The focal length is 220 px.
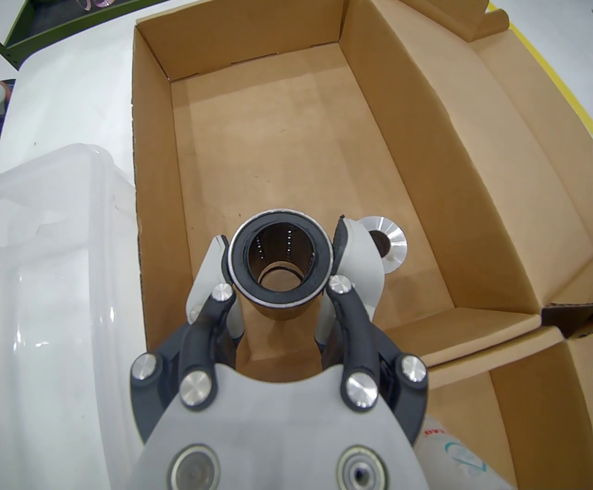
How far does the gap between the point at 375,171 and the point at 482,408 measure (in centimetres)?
20.5

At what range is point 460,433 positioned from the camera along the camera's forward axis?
14.4 centimetres

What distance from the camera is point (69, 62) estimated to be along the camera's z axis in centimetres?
28.2

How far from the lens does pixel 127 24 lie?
293mm

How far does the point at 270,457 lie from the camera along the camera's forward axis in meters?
0.04

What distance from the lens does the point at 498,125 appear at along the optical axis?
0.17 metres

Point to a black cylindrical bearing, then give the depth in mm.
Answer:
(280, 299), 98 mm

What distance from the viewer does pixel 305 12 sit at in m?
0.21

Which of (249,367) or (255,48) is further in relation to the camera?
(255,48)

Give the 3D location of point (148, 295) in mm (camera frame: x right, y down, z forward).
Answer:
(-78, 34, 124)

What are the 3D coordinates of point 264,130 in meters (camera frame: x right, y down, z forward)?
(-0.023, -0.106, 0.222)

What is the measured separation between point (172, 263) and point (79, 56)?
0.36 meters

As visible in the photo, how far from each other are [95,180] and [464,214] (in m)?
0.22

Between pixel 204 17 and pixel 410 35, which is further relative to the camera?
pixel 204 17

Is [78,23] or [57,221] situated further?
[78,23]

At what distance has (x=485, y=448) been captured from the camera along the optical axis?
0.459 feet

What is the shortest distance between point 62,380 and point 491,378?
0.35m

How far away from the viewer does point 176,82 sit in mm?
247
